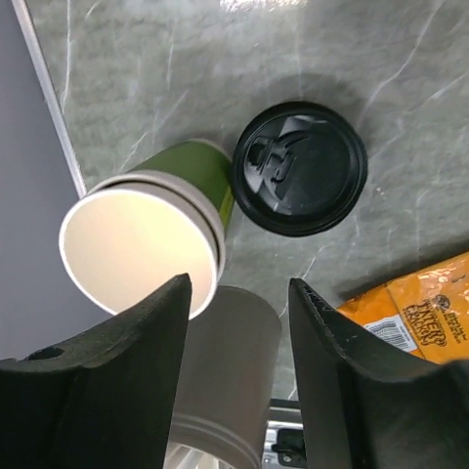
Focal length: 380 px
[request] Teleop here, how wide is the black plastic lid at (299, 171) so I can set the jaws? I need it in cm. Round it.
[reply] About 9cm across.
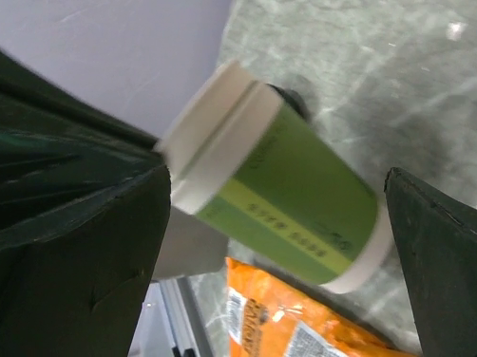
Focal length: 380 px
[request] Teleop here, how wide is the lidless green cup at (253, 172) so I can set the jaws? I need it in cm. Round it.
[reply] About 7cm across.
